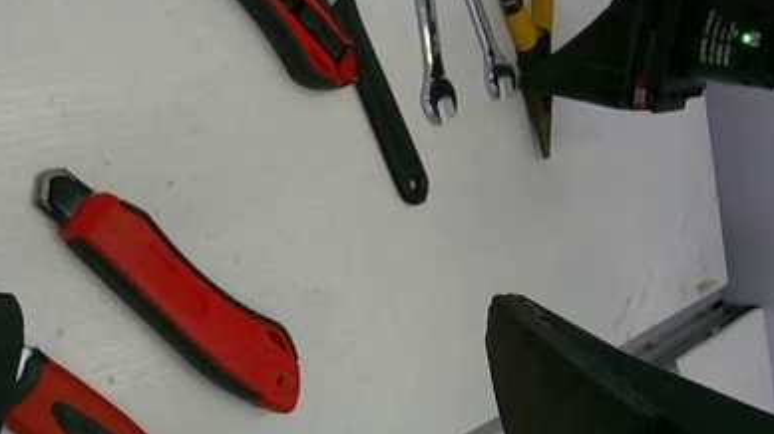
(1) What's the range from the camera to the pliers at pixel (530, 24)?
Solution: 535 mm
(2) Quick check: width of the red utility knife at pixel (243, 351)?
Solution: 32 mm
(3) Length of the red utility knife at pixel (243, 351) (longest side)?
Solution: 158 mm
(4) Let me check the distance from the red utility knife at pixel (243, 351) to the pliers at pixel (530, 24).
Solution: 324 mm
